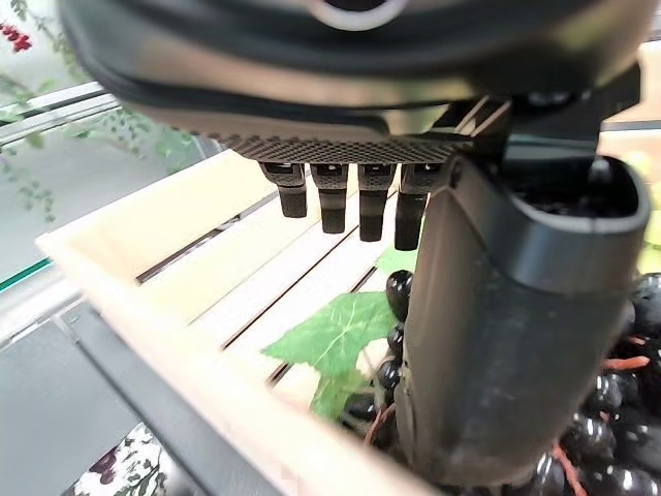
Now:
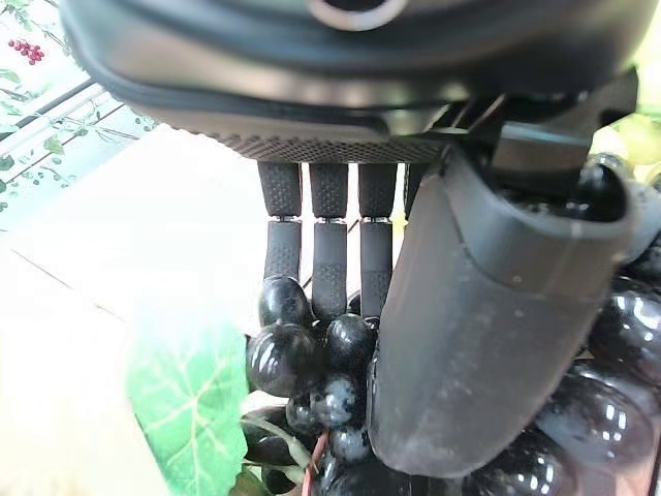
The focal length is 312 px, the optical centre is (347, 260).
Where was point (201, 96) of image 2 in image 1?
on the gripper
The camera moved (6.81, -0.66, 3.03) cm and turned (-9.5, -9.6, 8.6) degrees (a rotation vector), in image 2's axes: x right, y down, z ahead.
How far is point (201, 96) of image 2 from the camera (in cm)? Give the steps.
Match in image 1: it moves with the camera, so can't triangulate
Depth ≈ 5.3 cm
